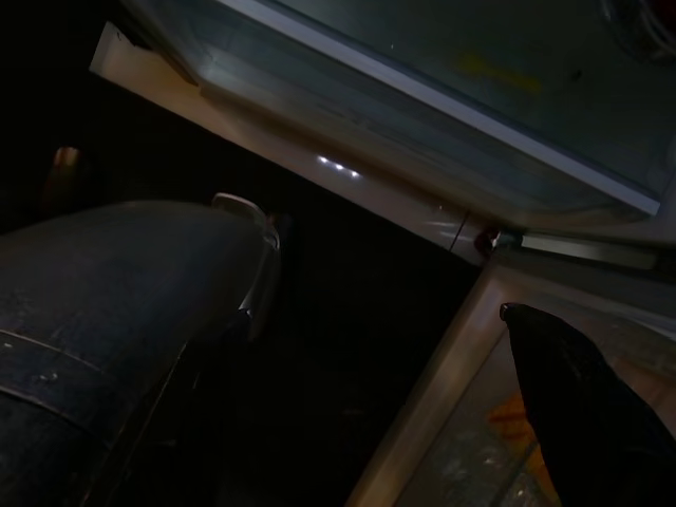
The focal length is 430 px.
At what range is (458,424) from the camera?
0.350 metres

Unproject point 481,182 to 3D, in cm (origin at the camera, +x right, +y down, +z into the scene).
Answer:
(17.3, -8.1, 52.3)

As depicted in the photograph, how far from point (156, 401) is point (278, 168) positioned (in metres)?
0.602

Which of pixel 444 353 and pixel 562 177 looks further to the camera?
pixel 444 353

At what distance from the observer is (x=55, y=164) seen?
62.7 cm

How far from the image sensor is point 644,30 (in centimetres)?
31.2

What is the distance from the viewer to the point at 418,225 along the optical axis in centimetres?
67.7

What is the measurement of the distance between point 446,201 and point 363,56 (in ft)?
1.252

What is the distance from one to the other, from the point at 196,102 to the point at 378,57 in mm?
403

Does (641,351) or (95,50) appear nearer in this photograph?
(641,351)

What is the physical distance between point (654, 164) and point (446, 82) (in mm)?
195

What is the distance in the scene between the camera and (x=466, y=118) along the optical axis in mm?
328

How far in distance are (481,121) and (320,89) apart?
169mm

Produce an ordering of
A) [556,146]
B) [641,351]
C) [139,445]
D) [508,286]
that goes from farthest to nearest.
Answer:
[508,286], [556,146], [641,351], [139,445]

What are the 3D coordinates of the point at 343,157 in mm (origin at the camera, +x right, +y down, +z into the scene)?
(6, -138, 655)

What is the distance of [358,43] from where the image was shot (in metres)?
0.320

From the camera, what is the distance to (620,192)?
1.152ft

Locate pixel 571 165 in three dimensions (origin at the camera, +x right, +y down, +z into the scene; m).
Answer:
(0.186, -0.066, 0.342)

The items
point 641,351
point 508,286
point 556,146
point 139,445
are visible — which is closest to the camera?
point 139,445

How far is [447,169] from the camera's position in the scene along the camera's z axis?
1.749 ft

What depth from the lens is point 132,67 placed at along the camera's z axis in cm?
62.4

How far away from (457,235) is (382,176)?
151 millimetres

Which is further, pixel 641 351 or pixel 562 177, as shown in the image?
pixel 562 177
